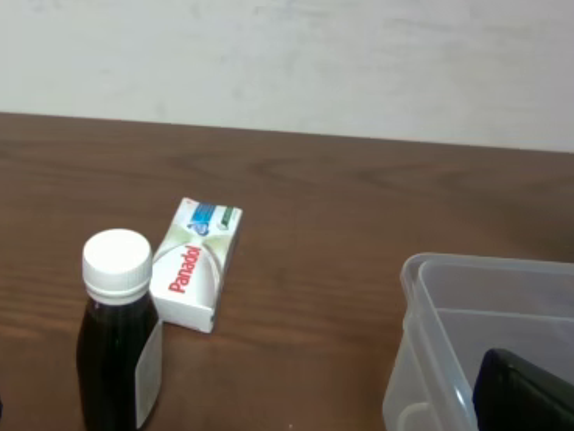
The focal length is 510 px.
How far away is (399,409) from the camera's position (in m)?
0.269

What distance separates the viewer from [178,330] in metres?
0.328

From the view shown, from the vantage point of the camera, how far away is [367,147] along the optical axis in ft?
2.038

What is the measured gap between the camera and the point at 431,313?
223 millimetres

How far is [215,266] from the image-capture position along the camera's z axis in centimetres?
34.6

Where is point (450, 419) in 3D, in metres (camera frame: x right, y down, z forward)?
(0.056, 0.071, 0.185)

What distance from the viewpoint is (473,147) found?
2.165 feet

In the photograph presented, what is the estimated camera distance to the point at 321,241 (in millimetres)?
439

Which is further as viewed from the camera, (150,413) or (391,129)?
(391,129)

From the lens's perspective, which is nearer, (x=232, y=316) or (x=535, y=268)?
(x=535, y=268)

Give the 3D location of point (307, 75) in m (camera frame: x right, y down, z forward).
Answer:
(0.022, -0.161, 0.583)

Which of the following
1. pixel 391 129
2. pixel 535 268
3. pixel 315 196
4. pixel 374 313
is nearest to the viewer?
pixel 535 268

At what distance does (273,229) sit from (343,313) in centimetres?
10.8

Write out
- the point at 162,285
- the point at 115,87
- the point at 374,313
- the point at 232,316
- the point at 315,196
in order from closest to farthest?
the point at 162,285
the point at 232,316
the point at 374,313
the point at 315,196
the point at 115,87

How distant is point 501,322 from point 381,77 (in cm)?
38.1

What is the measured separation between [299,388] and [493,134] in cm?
46.7

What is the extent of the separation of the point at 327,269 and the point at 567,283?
0.571ft

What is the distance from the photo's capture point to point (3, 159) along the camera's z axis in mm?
480

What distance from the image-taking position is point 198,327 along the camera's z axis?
32.5cm

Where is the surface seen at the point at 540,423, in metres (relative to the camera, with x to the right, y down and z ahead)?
(0.038, 0.031, 0.082)

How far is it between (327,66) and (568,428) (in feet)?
1.778

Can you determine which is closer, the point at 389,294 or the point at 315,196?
the point at 389,294

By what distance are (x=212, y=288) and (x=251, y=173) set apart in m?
0.216
